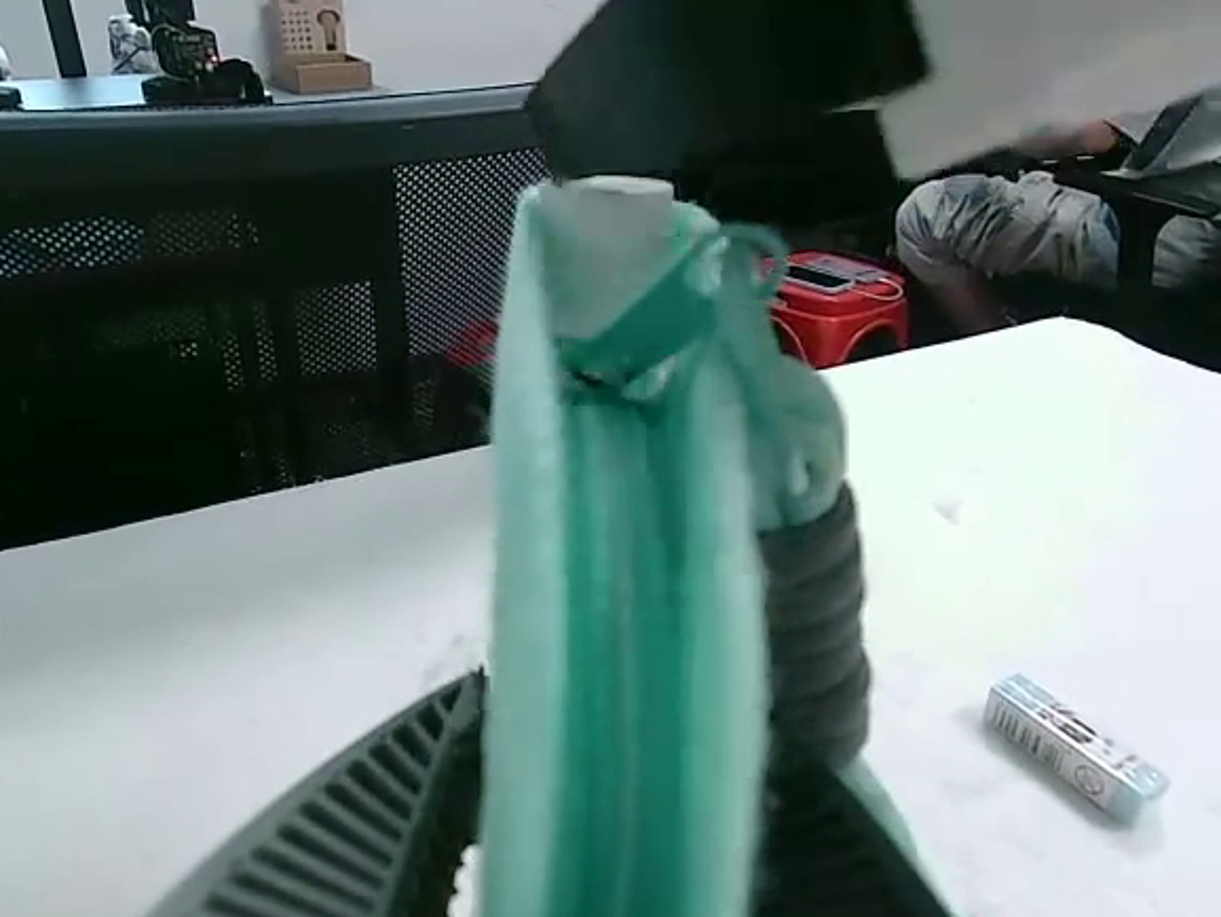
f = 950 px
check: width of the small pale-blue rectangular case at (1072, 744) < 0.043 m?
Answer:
yes
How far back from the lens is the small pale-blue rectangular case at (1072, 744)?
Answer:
Depth: 0.340 m.
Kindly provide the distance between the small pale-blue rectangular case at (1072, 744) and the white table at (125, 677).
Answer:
Looks like 0.356 m.
